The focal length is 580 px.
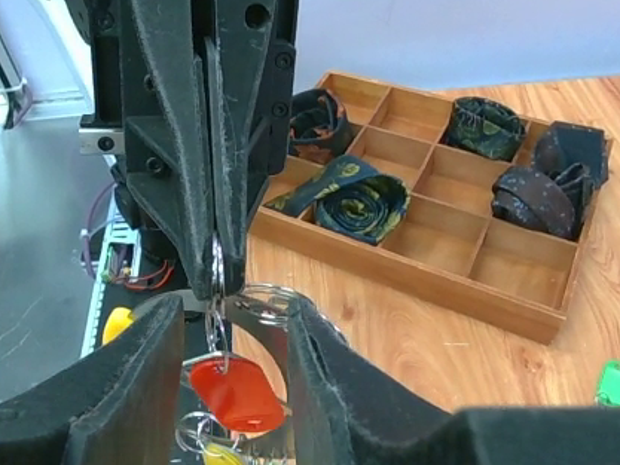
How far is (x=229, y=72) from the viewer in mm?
163

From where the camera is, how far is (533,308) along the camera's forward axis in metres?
0.526

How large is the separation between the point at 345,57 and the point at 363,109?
10.7 cm

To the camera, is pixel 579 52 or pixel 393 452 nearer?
pixel 393 452

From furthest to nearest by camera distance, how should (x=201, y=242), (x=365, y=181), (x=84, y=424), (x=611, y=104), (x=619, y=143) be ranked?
(x=611, y=104), (x=619, y=143), (x=365, y=181), (x=201, y=242), (x=84, y=424)

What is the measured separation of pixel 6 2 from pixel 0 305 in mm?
397

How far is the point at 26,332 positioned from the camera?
566 mm

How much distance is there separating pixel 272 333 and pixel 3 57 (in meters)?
0.773

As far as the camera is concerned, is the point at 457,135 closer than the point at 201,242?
No

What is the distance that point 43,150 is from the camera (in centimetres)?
75.1

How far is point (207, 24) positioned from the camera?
16.7 cm

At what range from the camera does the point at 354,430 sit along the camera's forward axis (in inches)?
2.65

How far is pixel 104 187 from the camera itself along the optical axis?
0.699m

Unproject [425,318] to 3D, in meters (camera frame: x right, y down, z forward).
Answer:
(0.111, 0.084, 0.573)

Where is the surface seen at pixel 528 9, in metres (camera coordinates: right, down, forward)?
(0.290, -0.297, 0.796)

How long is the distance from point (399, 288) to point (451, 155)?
17.2cm

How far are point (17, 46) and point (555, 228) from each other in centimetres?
70.3

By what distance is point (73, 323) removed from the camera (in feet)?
1.880

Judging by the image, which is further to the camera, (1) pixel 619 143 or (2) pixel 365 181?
(1) pixel 619 143

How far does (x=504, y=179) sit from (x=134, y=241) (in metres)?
0.397

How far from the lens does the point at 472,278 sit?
23.54 inches

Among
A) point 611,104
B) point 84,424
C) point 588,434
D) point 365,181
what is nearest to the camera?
point 588,434

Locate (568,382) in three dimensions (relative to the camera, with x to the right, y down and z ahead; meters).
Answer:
(0.227, 0.133, 0.529)
